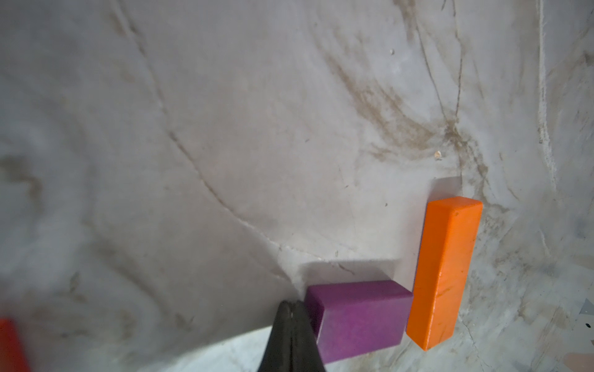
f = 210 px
<question>What is the direct line distance between the long orange block at column 446, row 270 and point column 461, row 331? (in inches)</question>
<answer>4.3 inches</answer>
<question>Is the long orange block at column 446, row 270 nearer than 3 inches to the camera or not?</question>
<answer>nope</answer>
<question>Tell me how far into the scene the short purple block at column 359, row 318 sits, measured from the camera. (in inches)</question>
<answer>3.8 inches</answer>
<question>I'd like the distance from the camera to point column 424, row 235. (in inches)</question>
<answer>4.6 inches</answer>
<question>Between point column 461, row 331 and point column 76, row 207, what's closest to the camera?</question>
<answer>point column 76, row 207</answer>
<question>Not the pixel distance, the real one: how far is point column 112, row 246 from the short purple block at column 359, row 318? (in inches)</question>
<answer>3.9 inches</answer>
